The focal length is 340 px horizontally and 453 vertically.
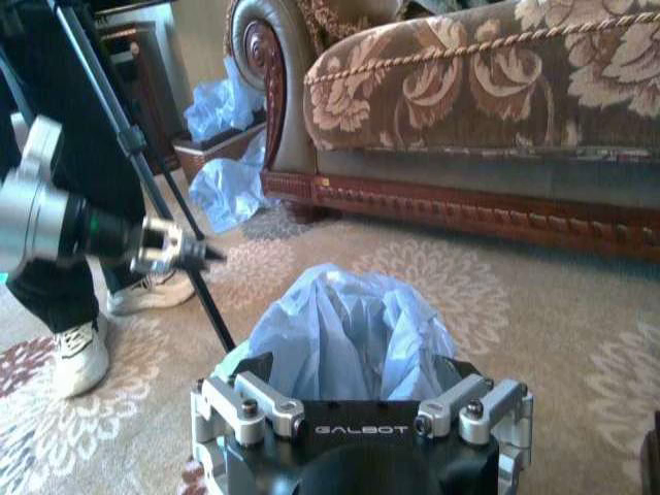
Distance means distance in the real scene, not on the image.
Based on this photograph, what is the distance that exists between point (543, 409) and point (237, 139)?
149.1cm

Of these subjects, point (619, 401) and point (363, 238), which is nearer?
point (619, 401)

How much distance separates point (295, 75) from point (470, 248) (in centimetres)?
65.2

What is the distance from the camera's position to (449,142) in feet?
2.47

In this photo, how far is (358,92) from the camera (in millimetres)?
848

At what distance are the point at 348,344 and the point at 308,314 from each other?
0.06 meters

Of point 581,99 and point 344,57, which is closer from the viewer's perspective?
point 581,99

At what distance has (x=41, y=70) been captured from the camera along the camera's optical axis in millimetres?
790

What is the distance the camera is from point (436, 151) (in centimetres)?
78.7

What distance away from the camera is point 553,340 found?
2.273ft

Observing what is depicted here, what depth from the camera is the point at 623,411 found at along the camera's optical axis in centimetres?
56.3

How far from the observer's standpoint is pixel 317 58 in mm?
1026

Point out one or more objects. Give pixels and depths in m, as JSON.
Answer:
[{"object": "bag", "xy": [345, 325], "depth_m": 0.429}]

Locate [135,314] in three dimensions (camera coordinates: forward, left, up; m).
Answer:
(1.030, 0.611, -0.139)

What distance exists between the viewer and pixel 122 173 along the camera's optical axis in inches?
37.78

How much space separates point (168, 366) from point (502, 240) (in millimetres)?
932

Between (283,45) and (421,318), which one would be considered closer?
(421,318)

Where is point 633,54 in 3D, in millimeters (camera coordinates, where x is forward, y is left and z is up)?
(548, -493, 246)
